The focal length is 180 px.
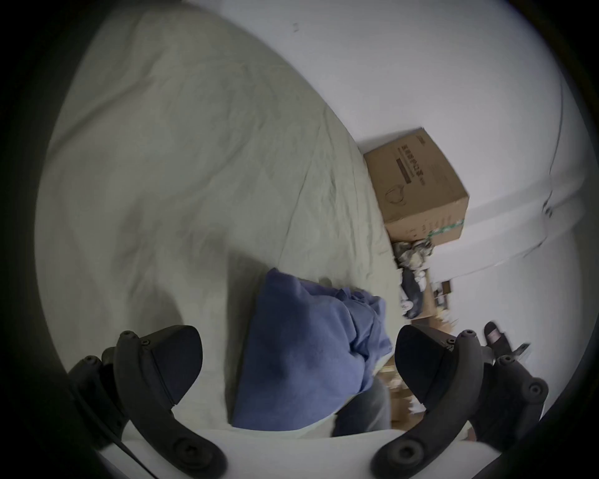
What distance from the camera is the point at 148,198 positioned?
0.088 meters

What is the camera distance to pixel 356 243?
0.377 m

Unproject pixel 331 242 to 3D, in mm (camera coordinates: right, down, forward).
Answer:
(51, 4, 279)

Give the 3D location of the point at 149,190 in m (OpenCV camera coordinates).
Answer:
(-0.103, -0.034, 0.089)

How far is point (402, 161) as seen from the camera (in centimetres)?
89.0

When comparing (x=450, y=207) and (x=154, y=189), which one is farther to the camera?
(x=450, y=207)

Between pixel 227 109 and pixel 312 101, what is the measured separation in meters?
0.494

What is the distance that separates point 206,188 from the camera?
0.128 meters

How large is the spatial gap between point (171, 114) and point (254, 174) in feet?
0.360

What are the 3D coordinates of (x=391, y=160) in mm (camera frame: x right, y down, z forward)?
(574, -499, 945)

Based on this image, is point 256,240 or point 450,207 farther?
point 450,207

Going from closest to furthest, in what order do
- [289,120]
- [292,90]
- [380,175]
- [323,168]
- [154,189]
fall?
[154,189] < [289,120] < [323,168] < [292,90] < [380,175]

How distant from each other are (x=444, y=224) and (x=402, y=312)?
1.807 ft

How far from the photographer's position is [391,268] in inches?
27.84

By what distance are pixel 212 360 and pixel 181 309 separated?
0.042 meters

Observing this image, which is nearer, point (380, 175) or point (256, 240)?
point (256, 240)

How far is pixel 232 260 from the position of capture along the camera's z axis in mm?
134

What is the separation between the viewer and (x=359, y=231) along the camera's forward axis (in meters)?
0.421

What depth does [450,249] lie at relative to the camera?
7.157 feet

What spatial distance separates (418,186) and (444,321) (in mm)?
2123

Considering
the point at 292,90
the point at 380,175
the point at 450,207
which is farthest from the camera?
the point at 380,175

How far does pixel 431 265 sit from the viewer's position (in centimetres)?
230.8

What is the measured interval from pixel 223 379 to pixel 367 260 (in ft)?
1.299
